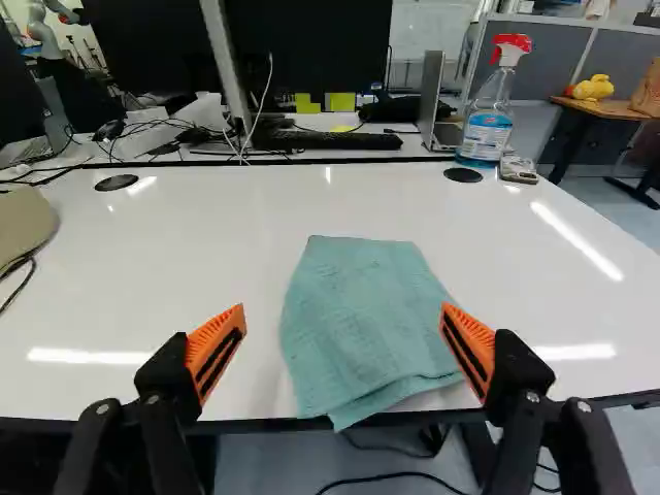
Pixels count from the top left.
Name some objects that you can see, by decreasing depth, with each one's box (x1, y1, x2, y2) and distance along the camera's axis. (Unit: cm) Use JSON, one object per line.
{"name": "yellow rubber duck", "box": [570, 74, 615, 102], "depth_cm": 194.0}
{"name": "wooden desk", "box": [549, 96, 660, 209], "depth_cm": 184.2}
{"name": "silver laptop", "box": [417, 51, 462, 153], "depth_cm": 73.5}
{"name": "black keyboard", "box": [252, 130, 402, 151], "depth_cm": 71.3}
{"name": "clear spray bottle", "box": [457, 34, 532, 166], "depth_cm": 57.5}
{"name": "black monitor", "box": [224, 0, 393, 95], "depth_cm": 50.6}
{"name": "black monitor", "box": [82, 0, 221, 94], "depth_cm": 47.6}
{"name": "teal cloth", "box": [279, 236, 462, 431], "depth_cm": 23.3}

